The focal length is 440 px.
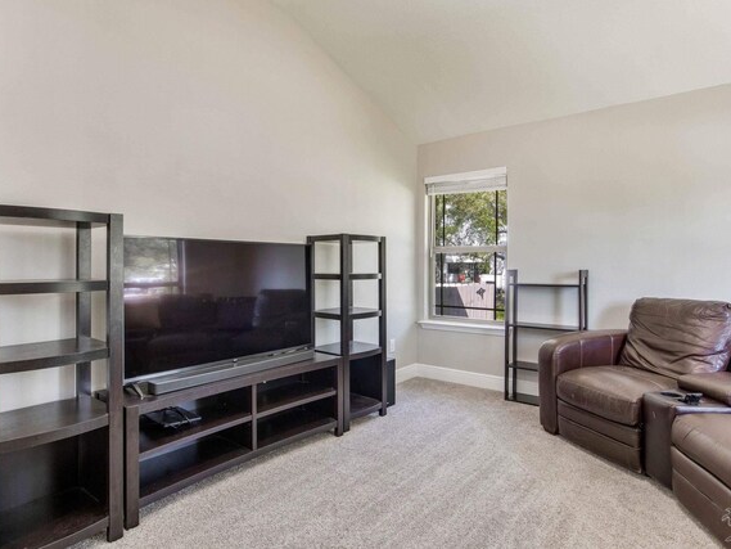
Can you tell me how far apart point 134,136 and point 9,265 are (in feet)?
2.86

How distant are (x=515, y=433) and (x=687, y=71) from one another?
268cm

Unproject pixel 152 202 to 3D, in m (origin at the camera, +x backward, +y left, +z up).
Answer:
(-2.49, 1.18, 0.40)

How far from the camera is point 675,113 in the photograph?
3069 mm

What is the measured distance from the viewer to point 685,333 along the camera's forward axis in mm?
2715

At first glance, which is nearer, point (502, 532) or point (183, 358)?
point (502, 532)

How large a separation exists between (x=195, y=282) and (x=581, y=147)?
3.05m

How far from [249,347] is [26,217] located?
4.36 feet

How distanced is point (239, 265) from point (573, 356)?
227 cm

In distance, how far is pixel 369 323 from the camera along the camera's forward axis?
392 centimetres

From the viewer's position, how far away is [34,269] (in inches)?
82.1

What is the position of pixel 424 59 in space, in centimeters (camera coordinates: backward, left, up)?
(-332, -45, 163)

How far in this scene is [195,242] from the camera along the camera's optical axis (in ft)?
8.06

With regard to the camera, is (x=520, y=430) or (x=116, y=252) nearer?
(x=116, y=252)

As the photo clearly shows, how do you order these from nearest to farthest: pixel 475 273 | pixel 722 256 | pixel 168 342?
pixel 168 342 < pixel 722 256 < pixel 475 273

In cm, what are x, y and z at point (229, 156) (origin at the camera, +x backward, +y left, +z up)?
(-285, 87, 76)

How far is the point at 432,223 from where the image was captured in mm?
4499

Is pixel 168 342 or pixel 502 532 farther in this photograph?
pixel 168 342

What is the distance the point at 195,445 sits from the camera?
2579mm

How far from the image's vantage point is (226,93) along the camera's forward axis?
2.83m

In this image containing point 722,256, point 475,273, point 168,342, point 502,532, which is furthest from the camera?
point 475,273

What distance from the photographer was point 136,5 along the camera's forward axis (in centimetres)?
241

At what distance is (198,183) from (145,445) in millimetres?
1473
